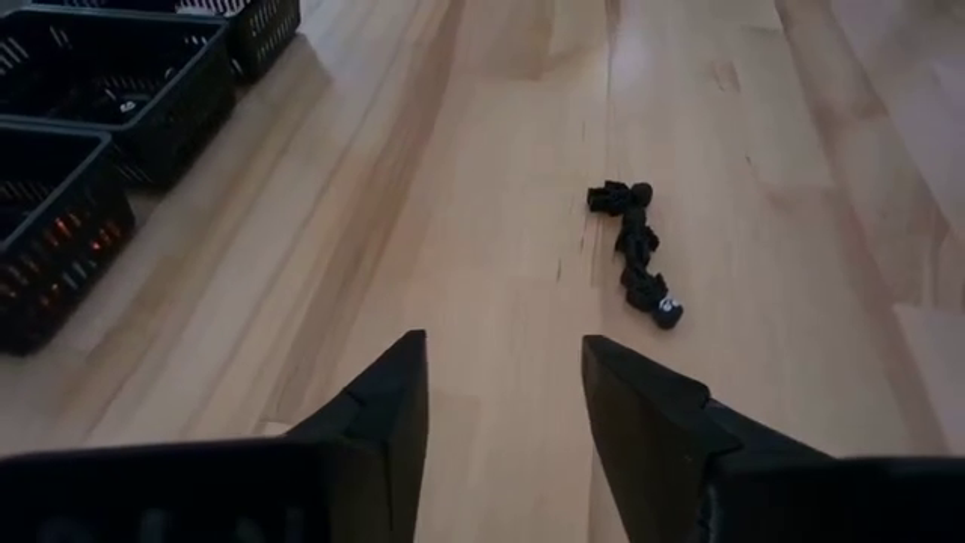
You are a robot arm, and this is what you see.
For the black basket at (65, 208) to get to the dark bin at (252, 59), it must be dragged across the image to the right.
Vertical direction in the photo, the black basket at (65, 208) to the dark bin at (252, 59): up.
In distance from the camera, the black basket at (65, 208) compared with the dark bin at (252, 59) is closer.
